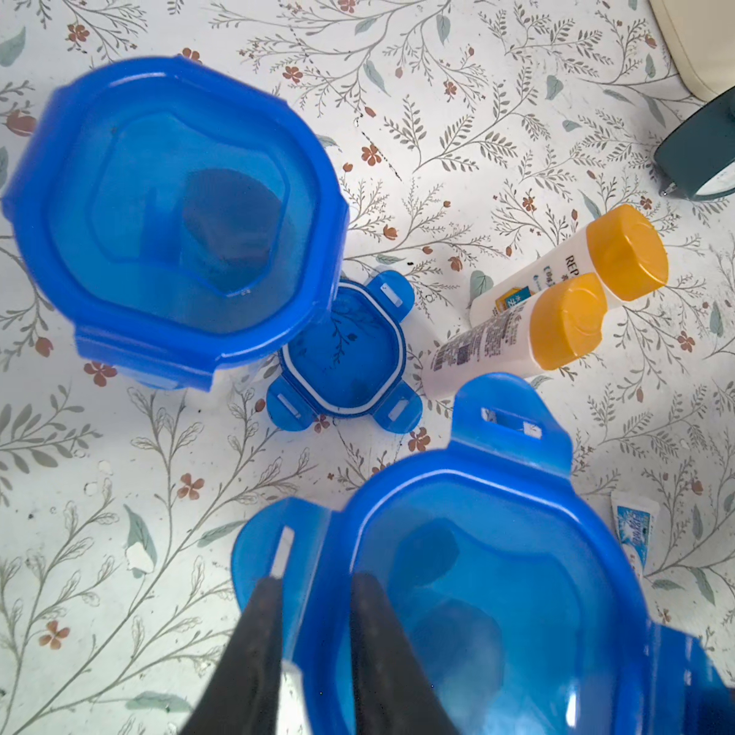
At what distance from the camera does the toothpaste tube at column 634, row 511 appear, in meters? 0.287 meters
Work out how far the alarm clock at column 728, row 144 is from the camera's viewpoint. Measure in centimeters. 34.2 centimeters
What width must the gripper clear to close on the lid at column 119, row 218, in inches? 3.5 inches
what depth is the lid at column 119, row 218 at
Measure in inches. 4.5 inches
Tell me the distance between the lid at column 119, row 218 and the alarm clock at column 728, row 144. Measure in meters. 0.474 meters
